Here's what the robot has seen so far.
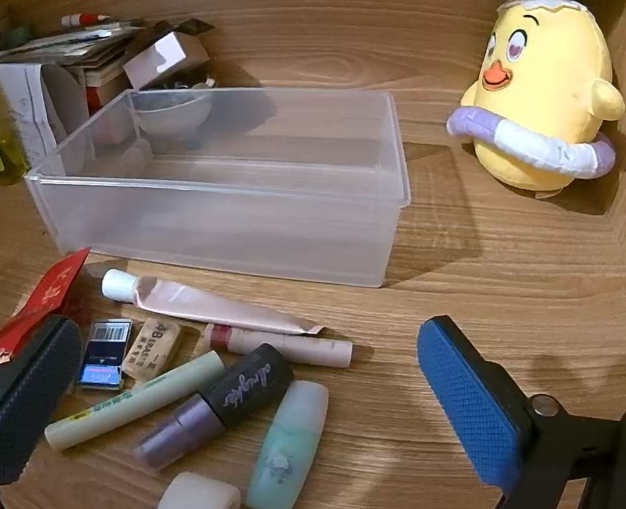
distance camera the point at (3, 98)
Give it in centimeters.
About 31.4 cm
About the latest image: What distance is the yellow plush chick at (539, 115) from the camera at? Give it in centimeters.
About 26.3 cm
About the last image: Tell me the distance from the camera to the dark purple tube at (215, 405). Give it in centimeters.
About 17.7 cm
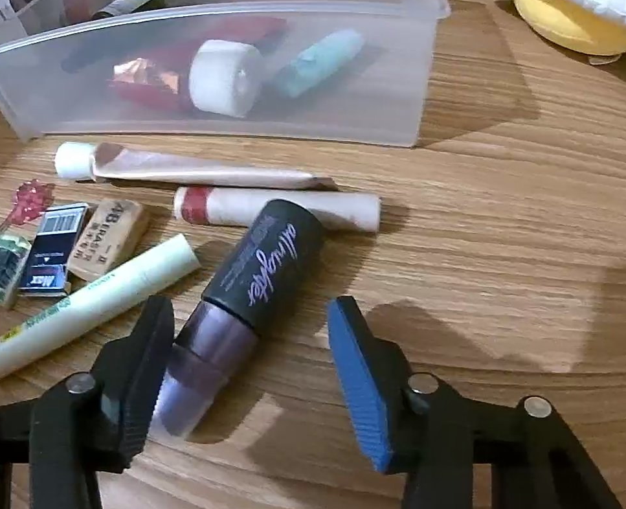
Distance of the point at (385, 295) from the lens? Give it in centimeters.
About 14.6 cm
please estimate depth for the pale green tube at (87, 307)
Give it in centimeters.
About 13.1 cm
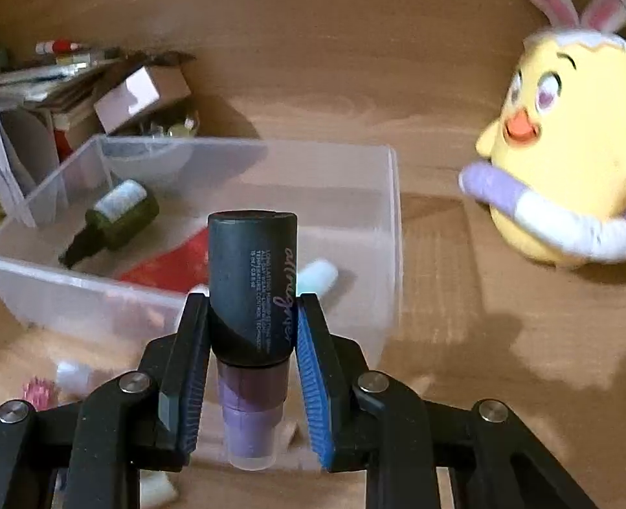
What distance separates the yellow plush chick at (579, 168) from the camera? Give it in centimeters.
About 21.1 cm
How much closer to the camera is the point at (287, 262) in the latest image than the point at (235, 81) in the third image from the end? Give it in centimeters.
32.6 cm
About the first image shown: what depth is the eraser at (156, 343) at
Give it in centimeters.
About 21.6 cm
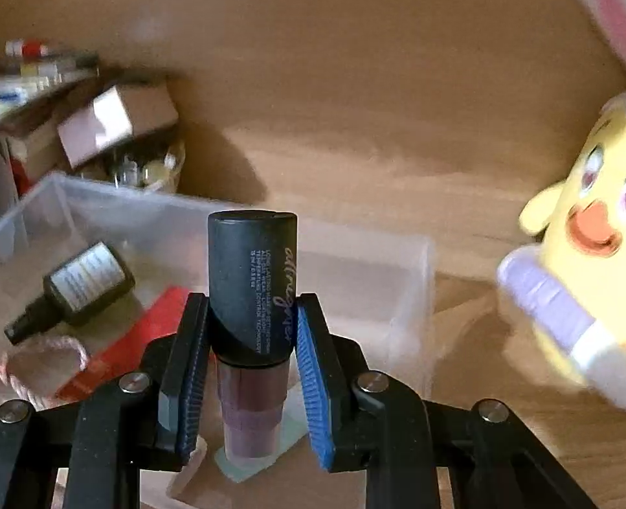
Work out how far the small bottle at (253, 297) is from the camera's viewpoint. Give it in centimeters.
About 10.8 cm
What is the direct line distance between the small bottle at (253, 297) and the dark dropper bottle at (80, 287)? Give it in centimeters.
About 17.0 cm
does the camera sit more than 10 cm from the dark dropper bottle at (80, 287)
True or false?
True
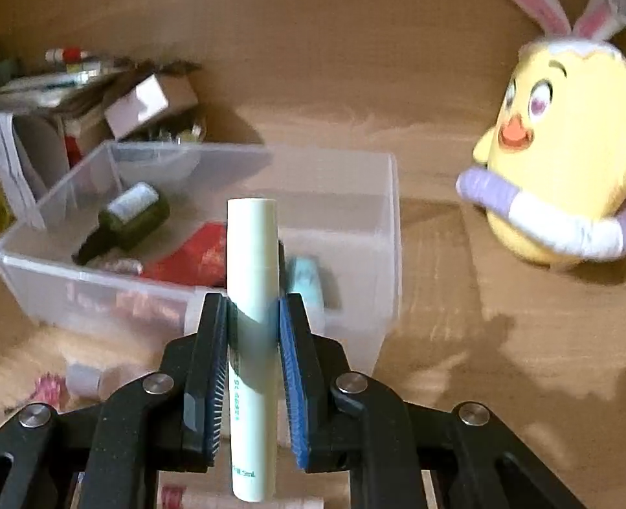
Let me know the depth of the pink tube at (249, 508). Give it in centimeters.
About 17.6 cm
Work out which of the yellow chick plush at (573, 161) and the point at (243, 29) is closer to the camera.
The yellow chick plush at (573, 161)
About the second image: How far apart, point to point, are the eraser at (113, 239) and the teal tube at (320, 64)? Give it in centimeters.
About 11.4 cm
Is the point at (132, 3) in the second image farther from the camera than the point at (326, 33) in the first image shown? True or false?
False
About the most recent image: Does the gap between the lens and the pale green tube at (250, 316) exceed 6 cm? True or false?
True
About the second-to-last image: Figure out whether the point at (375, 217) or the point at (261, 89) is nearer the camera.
The point at (261, 89)
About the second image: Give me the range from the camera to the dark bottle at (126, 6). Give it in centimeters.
About 22.7 cm
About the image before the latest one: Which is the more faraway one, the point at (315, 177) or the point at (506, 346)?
The point at (315, 177)
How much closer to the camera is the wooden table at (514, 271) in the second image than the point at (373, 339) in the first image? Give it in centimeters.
8.8 cm
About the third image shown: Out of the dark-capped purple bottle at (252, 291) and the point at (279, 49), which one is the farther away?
The point at (279, 49)
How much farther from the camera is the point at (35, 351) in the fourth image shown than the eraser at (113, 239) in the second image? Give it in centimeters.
5.9 cm
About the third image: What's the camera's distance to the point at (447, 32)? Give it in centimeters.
About 30.4 cm
